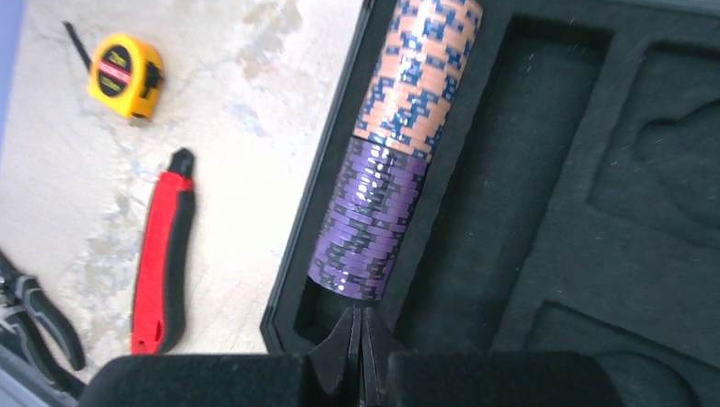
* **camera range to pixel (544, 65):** 0.181 m.
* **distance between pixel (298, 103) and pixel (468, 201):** 0.137 m.
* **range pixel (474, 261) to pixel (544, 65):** 0.096 m.
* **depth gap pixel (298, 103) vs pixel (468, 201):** 0.076 m.
